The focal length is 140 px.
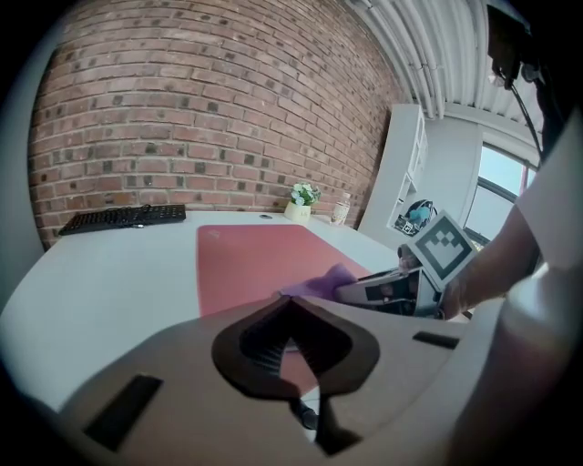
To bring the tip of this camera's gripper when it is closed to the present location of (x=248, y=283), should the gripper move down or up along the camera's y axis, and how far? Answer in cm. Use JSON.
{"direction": "down", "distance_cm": 4.2}

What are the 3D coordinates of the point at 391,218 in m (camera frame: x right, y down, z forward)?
(0.902, -0.101, 1.053)

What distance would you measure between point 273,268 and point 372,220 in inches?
47.26

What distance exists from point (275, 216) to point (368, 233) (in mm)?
989

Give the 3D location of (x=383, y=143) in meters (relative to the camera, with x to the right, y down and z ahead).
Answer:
(0.944, -0.870, 1.075)

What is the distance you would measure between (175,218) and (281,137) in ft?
1.79

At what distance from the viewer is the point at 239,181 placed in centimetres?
55.0

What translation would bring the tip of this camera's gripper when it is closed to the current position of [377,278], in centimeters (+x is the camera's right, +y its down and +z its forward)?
(10.5, 0.9, 4.4)

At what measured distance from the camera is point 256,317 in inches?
2.91

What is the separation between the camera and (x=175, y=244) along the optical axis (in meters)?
0.27

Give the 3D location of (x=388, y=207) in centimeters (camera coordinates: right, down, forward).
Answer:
(86.5, -20.3, 103.9)

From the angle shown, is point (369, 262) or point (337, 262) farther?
point (369, 262)

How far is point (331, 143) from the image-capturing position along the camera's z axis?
28.83 inches

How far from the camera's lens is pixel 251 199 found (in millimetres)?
620

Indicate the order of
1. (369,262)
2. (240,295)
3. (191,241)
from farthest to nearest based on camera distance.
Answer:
1. (369,262)
2. (191,241)
3. (240,295)

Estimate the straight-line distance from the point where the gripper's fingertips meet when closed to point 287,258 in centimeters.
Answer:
22.7

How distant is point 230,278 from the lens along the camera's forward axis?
230 millimetres

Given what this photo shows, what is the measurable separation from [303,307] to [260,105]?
2.245 feet

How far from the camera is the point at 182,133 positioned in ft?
1.14

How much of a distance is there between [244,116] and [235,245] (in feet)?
1.65

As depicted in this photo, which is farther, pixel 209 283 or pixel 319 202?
pixel 319 202

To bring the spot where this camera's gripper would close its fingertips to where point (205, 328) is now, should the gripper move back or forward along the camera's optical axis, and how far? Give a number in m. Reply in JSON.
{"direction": "back", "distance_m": 0.052}

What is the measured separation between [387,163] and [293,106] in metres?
0.98

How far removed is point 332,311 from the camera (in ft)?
0.26

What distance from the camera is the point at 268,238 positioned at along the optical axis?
0.41 m

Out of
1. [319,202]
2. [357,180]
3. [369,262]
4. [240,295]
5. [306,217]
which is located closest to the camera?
[240,295]

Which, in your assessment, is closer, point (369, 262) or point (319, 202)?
point (369, 262)
